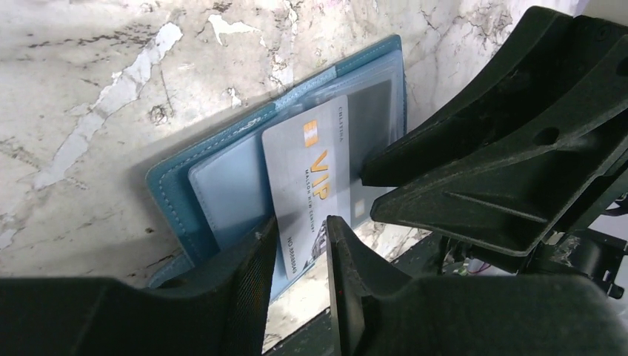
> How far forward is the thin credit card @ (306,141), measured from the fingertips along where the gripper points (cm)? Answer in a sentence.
In the gripper's forward direction, the gap from the tips to the thin credit card @ (306,141) measures 2.7 centimetres.
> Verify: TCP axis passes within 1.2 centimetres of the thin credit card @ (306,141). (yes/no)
No
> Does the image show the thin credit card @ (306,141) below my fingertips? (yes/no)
No.
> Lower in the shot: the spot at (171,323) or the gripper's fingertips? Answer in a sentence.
The spot at (171,323) is lower in the shot.
